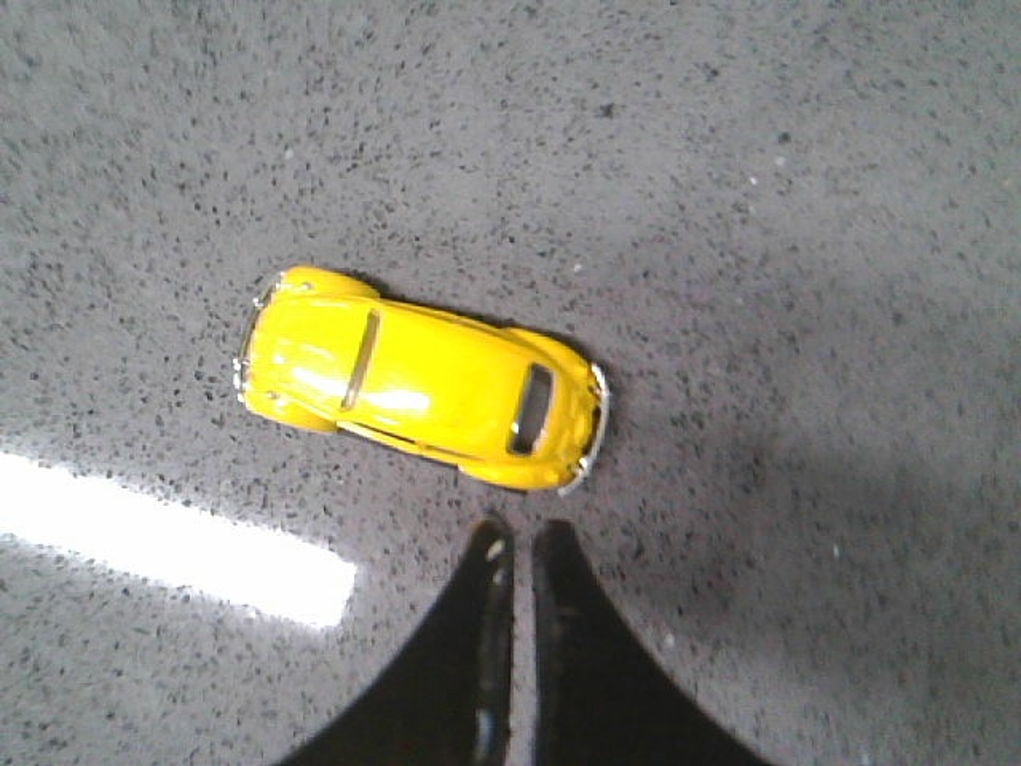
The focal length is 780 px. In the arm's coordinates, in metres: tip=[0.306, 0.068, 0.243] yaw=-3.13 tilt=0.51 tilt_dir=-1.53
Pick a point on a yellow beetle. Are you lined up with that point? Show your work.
Yellow beetle: pixel (498, 402)
Spot straight below the gripper: (525, 528)
Gap right in the image ≈ -0.006 m
Gap up in the image ≈ 0.036 m
Image right, in the arm's axes = (cos(yaw), sin(yaw)) = (cos(-3.13), sin(-3.13)) = (-1.000, -0.012)
Image up, in the arm's axes = (-sin(yaw), cos(yaw)) = (0.012, -1.000)
Move = gap right · image right + gap up · image up = -0.006 · (-1.000, -0.012) + 0.036 · (0.012, -1.000) = (0.006, -0.036) m
New position = tip + move = (0.306, 0.068) + (0.006, -0.036) = (0.312, 0.032) m
Length of the move = √(0.006² + (-0.036)²) = 0.036 m
Lined up (within 0.02 m)? 0.036 ≥ 0.02, so no
